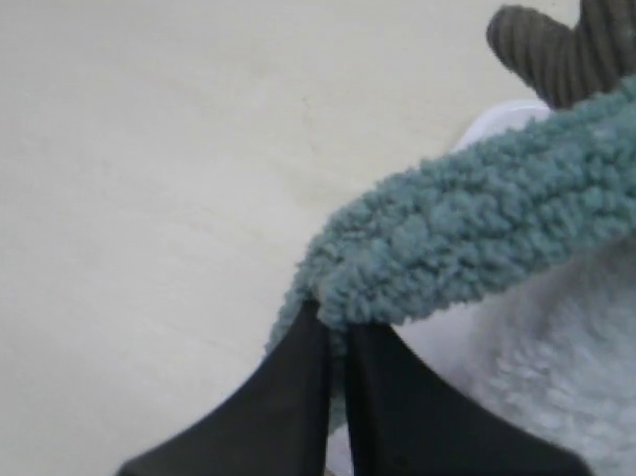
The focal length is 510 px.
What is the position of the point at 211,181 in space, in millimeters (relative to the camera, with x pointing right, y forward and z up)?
(-54, 262, 29)

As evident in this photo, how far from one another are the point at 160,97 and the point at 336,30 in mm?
112

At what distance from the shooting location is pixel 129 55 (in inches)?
12.22

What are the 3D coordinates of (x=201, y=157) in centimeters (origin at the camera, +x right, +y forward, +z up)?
(-6.2, 27.0, 4.3)

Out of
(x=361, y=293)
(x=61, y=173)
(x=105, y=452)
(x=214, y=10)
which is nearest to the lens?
(x=361, y=293)

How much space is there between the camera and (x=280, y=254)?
0.239m

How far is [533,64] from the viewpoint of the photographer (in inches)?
4.83

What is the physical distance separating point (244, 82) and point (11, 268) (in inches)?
6.05

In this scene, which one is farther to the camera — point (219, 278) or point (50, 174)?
point (50, 174)

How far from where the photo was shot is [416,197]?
106mm

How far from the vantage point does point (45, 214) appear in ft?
0.850

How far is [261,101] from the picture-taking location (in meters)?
0.285

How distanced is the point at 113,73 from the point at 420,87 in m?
0.180

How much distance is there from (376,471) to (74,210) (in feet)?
0.783

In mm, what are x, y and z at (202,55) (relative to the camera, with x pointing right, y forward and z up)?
(-70, 306, 110)

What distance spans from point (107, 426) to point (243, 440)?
6.76 inches

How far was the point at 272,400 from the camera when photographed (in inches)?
2.95

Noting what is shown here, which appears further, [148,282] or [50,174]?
[50,174]

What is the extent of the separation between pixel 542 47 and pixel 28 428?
22.7 centimetres

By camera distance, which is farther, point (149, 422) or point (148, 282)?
point (148, 282)

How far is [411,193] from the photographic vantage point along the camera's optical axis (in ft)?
0.350

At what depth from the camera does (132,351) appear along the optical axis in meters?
0.222

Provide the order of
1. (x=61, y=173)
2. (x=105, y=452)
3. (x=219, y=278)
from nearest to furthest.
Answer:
(x=105, y=452) < (x=219, y=278) < (x=61, y=173)
